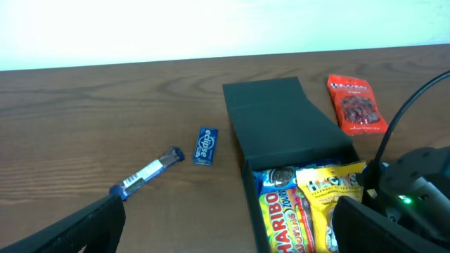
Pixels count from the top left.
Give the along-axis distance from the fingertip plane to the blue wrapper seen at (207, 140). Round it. 13 in
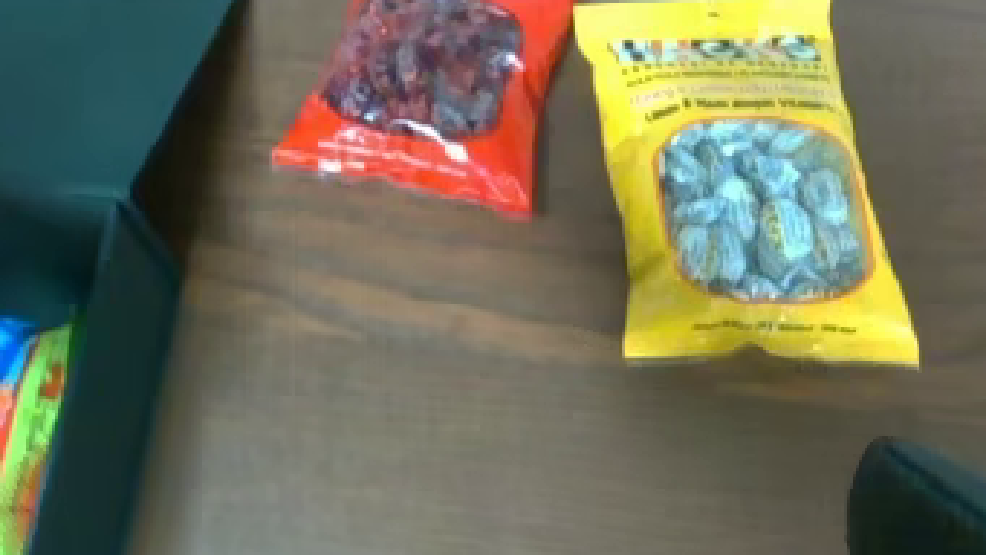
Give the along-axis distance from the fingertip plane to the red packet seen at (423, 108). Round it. 12 in
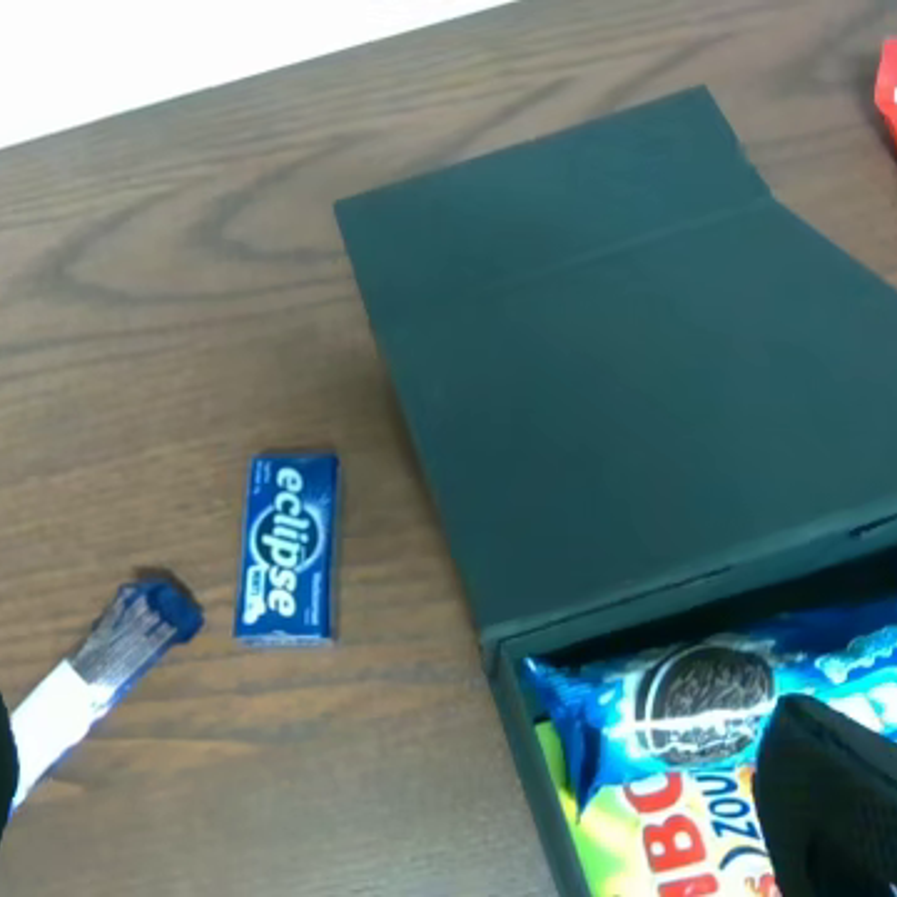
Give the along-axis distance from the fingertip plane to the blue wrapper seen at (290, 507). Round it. 9 in
